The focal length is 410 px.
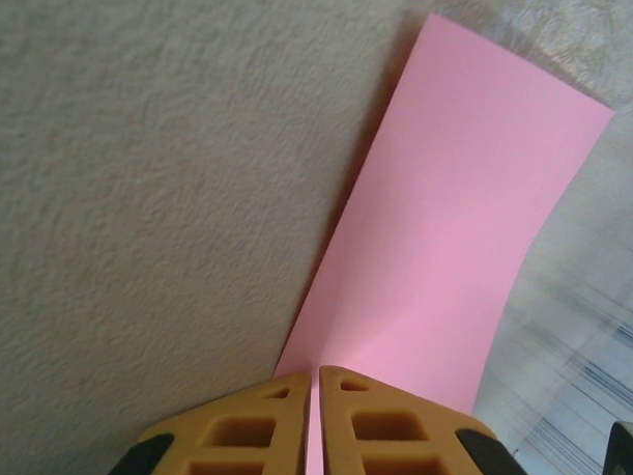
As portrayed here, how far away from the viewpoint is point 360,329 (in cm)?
9.2

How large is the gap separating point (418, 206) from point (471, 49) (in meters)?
0.03

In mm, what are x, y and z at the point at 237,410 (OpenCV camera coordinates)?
(-14, 31, 71)

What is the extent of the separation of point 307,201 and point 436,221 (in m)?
0.04

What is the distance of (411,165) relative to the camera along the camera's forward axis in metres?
0.07

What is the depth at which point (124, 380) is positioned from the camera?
59 mm

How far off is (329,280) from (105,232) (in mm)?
42

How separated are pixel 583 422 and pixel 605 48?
2.232 ft

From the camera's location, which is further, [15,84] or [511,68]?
[511,68]

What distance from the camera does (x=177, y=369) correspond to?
6.5 cm

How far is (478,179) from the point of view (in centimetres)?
8.8

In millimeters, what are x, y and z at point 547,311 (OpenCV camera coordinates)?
(122, 39, 214)

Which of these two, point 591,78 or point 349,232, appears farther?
point 591,78

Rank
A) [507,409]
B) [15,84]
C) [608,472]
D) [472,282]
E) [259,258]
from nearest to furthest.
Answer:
[15,84], [259,258], [472,282], [608,472], [507,409]

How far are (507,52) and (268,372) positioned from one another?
0.246ft

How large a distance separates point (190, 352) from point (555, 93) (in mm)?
92

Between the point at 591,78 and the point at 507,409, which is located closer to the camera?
the point at 591,78

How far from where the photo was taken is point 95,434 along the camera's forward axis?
0.06 metres

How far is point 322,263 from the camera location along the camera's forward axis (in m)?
0.07

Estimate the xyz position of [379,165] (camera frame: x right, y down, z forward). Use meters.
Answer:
(0.011, -0.012, 0.068)

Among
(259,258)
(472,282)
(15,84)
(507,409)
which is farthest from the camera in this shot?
(507,409)

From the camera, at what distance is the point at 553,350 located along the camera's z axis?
0.30m

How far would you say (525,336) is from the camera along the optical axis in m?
0.21
